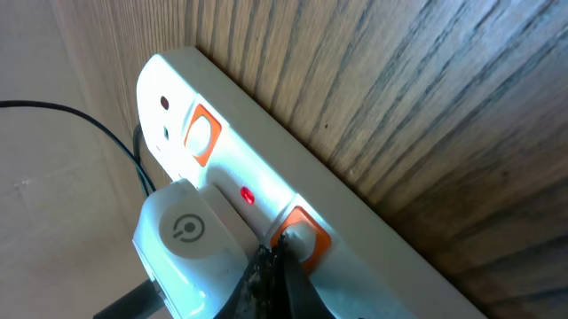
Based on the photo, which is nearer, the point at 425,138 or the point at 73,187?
the point at 425,138

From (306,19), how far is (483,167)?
6.0cm

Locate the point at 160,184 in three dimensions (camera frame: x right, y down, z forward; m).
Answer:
(-0.119, 0.026, 0.281)

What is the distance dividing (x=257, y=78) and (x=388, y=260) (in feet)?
0.252

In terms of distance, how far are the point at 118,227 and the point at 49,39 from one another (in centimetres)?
51.1

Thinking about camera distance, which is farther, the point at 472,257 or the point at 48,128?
the point at 48,128

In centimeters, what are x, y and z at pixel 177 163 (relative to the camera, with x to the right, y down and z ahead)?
(-5.0, 0.3, 13.7)

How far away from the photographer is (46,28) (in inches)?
12.21

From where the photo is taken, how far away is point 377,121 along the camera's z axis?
0.265ft

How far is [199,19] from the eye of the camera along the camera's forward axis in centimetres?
12.0

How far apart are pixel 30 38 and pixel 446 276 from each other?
0.422 metres

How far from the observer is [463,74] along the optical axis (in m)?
0.061

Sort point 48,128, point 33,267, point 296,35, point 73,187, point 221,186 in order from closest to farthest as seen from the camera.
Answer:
point 296,35 < point 221,186 < point 48,128 < point 73,187 < point 33,267

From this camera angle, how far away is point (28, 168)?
424 millimetres

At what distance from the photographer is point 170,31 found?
0.141 meters

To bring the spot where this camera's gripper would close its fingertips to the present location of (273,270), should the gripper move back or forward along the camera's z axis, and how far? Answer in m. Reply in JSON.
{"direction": "back", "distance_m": 0.019}

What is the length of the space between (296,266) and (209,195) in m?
0.042

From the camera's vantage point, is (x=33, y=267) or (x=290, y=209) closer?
(x=290, y=209)

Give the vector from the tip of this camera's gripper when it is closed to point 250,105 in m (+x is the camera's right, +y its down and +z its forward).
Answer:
(-0.012, -0.055, 0.017)

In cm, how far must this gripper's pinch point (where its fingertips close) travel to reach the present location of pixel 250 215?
2.0

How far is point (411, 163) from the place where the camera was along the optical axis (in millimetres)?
79

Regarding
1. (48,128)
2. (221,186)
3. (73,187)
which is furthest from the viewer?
(73,187)

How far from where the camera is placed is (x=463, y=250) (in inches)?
3.09

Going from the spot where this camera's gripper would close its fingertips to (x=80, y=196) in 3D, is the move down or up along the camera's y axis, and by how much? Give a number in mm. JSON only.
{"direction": "down", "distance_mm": 37}

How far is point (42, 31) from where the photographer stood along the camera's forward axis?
30.9 cm

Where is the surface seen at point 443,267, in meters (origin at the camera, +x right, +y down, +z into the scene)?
(0.048, 0.033, 0.086)

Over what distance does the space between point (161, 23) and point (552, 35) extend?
0.496 feet
